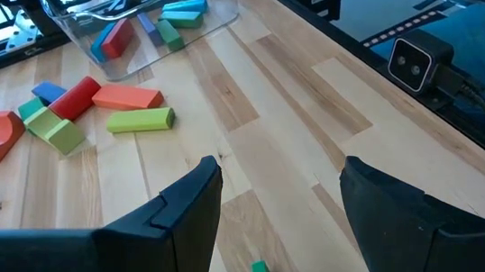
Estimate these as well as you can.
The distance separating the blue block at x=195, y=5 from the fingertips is 36.9 centimetres.
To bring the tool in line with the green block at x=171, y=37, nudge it left.
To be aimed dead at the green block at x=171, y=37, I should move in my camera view up.
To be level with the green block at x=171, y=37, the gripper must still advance 34.0 centimetres.
